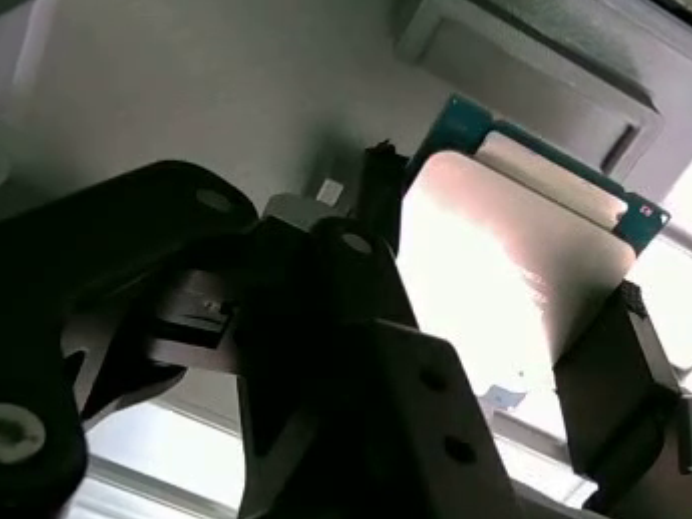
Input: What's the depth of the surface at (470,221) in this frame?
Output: 0.142 metres
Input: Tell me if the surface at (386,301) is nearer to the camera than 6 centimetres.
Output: No
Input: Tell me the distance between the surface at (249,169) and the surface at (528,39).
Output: 0.071 metres
